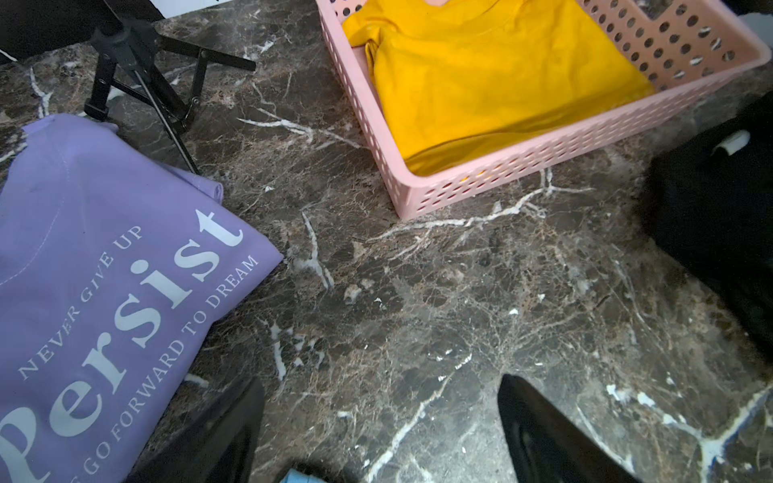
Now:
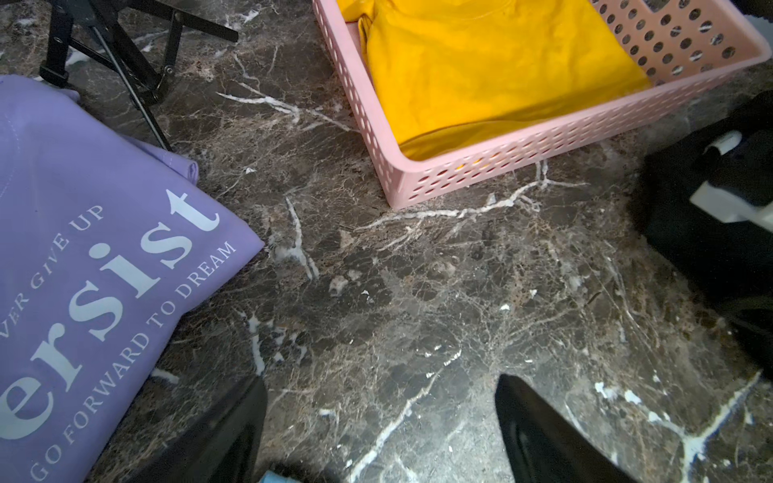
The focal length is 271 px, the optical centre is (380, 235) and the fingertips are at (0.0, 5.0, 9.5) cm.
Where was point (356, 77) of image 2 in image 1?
[363, 99]
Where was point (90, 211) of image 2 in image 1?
[131, 231]
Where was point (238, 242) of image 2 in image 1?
[259, 256]
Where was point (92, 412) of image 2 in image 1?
[136, 412]
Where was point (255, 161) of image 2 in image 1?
[273, 179]
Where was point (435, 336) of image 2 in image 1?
[445, 341]
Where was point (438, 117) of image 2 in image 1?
[443, 132]
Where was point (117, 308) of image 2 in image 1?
[156, 318]
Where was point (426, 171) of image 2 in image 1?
[431, 185]
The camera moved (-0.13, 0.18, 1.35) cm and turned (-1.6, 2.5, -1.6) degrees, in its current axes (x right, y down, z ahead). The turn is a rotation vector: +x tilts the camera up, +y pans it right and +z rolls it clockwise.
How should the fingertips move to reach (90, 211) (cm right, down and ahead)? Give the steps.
In image 1: (131, 231)
Lens distortion: small
With the camera's turn undone = (131, 231) rotated by (1.6, -2.5, 1.6) degrees = (108, 216)
Shift in x = 108 - 90 = 18 px
Pixels from centre = 108 - 380 = -272 px
Depth = (focal length * move right - pixels from centre * move ahead) / shift = (271 * (-0.13) - (-272) * 1.35) / 18 = (-35.23 - (-367.2)) / 18 = 331.97 / 18 = 18.4 cm
Right of the camera = (x - centre x) * depth / focal length = (90 - 380) * 18.4 / 271 = -19.7 cm
Down from the camera = (y - centre y) * depth / focal length = (211 - 235) * 18.4 / 271 = -1.6 cm
From the fingertips = (right, down, depth) - fingertips = (-19.7, -1.6, 18.4) - (0.0, 5.0, 9.5) = (-19.7, -6.6, 8.9) cm
Between the fingers? no
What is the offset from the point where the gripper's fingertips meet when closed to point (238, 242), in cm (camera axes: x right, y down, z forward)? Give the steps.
In image 1: (259, 256)
Lens distortion: small
With the camera's turn undone = (259, 256) rotated by (1.6, -2.5, 1.6) degrees = (244, 245)
Shift in x = 244 - 238 = 6 px, too small to triangulate
Depth by eye ≈ 20.2 cm
Right of the camera = (x - centre x) * depth / focal length = (238 - 380) * 20.2 / 271 = -10.6 cm
Down from the camera = (y - centre y) * depth / focal length = (242 - 235) * 20.2 / 271 = 0.5 cm
From the fingertips = (right, down, depth) - fingertips = (-10.6, 0.5, 20.2) - (0.0, 5.0, 9.5) = (-10.6, -4.5, 10.7) cm
Between the fingers? no
